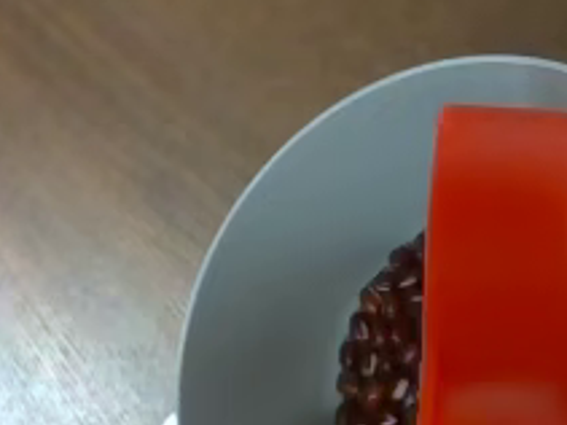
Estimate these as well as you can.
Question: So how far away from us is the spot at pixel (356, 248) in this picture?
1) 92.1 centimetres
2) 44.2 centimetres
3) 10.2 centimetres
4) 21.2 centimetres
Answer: 4

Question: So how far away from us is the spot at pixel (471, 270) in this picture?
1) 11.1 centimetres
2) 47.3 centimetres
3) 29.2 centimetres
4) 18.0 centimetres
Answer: 1

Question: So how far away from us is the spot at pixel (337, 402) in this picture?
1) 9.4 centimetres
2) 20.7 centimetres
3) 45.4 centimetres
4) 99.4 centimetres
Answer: 2

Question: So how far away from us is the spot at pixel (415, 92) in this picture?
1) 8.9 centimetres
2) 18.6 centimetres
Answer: 2

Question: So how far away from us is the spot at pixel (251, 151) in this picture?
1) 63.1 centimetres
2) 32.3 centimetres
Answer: 2

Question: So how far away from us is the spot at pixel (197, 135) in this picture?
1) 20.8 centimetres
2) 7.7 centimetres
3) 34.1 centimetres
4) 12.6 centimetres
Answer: 3

